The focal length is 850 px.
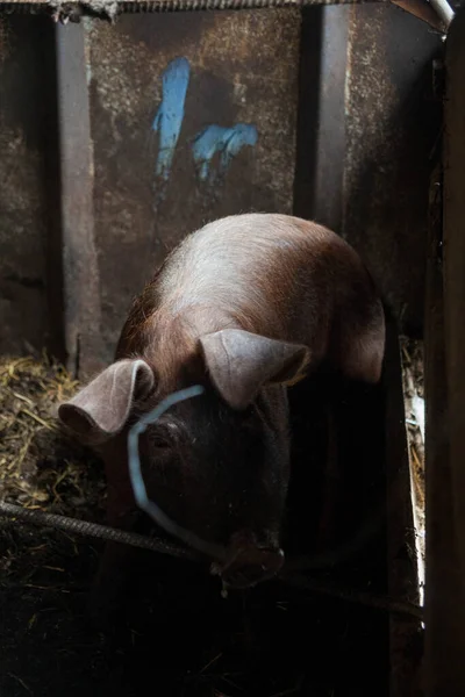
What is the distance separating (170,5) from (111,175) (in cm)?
165

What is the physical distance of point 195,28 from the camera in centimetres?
390

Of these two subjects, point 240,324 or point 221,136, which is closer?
point 240,324

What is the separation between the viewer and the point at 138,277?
14.1ft

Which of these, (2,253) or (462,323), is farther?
(2,253)

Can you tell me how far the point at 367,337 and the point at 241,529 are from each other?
4.83ft

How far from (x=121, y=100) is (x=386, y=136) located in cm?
126

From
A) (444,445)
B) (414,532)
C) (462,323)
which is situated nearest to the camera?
(462,323)

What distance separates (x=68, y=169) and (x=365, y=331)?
64.6 inches

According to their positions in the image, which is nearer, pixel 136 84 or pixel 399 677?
pixel 399 677

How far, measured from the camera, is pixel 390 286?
14.0 ft

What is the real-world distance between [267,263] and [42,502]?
134 centimetres

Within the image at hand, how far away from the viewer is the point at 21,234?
4270 millimetres

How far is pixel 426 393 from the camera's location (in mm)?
2629

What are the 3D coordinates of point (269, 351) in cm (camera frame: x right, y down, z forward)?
(10, 1, 230)

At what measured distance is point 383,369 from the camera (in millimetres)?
3734

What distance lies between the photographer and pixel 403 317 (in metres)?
4.30

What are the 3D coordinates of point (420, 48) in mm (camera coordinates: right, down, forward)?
(842, -1348, 3822)

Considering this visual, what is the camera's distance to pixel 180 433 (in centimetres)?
237

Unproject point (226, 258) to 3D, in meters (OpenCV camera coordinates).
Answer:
(-0.02, -0.34, 3.25)

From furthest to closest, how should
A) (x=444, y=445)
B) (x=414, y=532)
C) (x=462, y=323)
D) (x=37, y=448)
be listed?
(x=37, y=448) → (x=414, y=532) → (x=444, y=445) → (x=462, y=323)

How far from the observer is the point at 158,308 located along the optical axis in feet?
9.45

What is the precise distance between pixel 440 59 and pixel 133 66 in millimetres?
1667
